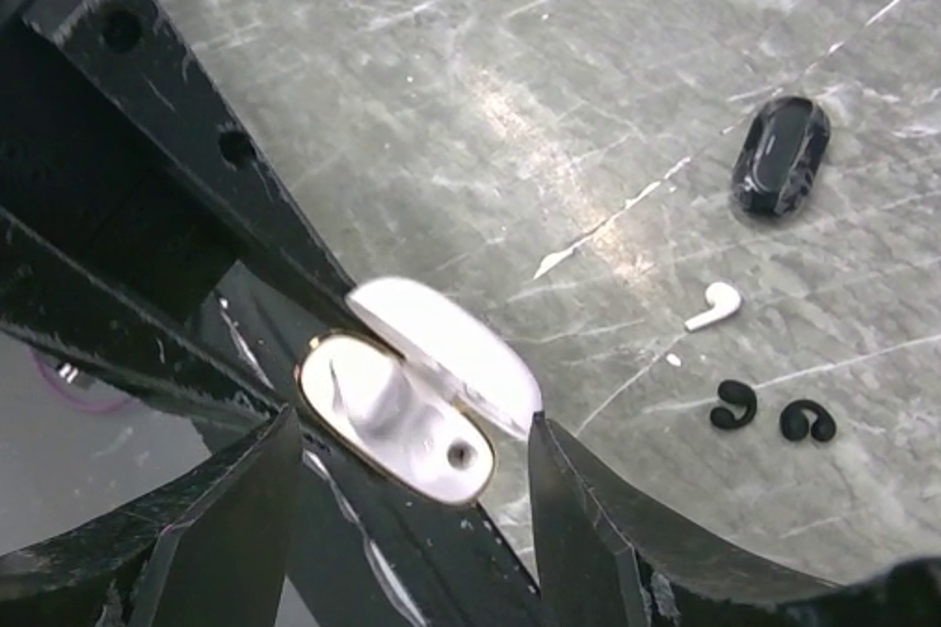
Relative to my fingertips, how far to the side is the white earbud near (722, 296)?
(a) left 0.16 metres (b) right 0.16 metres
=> (b)
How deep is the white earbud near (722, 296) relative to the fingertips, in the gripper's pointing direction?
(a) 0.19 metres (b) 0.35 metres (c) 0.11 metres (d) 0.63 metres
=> (a)
